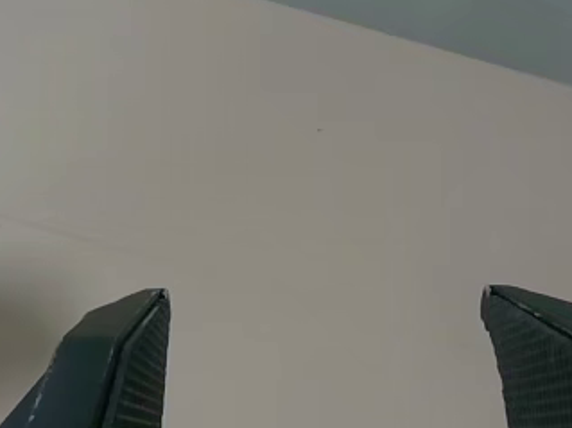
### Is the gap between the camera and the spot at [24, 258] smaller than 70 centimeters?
Yep

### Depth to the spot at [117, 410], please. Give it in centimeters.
About 6.8 centimeters

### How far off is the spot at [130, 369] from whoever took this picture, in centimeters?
About 7.5 centimeters

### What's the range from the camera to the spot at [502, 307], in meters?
About 0.099 meters

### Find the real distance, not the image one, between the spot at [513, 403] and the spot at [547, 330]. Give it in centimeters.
About 1.5 centimeters

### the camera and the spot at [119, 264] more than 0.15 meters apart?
Yep

